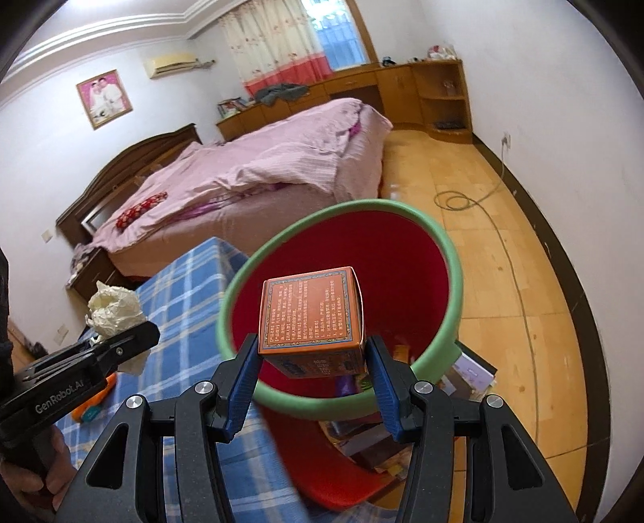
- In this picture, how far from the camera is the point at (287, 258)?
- 32.4 cm
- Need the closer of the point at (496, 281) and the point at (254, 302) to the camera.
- the point at (254, 302)
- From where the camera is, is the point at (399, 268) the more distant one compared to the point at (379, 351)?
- yes
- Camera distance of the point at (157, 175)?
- 188.5 cm
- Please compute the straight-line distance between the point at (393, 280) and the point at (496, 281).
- 72.8 cm
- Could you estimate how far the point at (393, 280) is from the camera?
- 33.5 cm
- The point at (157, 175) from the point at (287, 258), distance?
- 234.5 cm
